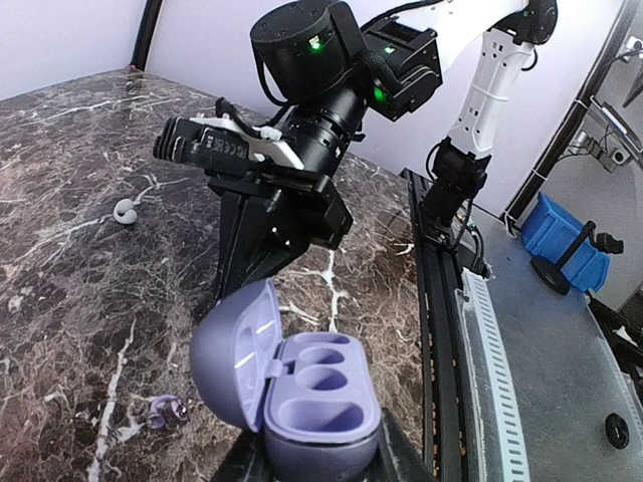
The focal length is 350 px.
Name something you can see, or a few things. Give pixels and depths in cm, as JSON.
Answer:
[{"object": "matte lilac charging case", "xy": [322, 402], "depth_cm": 7.2}]

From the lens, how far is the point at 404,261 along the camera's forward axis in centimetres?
43.8

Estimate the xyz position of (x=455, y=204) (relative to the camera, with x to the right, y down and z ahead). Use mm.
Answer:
(237, -64, 538)

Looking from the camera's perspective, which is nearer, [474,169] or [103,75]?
[474,169]

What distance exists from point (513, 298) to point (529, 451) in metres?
0.28

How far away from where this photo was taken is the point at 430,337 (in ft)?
1.14

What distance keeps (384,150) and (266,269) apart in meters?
0.59

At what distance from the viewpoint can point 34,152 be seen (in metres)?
0.32

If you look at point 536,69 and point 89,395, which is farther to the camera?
point 536,69

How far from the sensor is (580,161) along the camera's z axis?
0.75 m

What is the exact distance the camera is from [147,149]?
0.42m

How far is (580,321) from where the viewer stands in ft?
1.72

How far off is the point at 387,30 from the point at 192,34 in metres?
0.64

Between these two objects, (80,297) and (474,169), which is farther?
(474,169)

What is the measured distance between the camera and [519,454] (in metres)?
0.24

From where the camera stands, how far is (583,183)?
2.558 ft

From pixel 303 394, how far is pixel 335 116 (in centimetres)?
22.3

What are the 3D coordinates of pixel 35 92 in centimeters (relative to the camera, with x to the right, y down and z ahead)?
(-48.5, -26.2, 42.6)
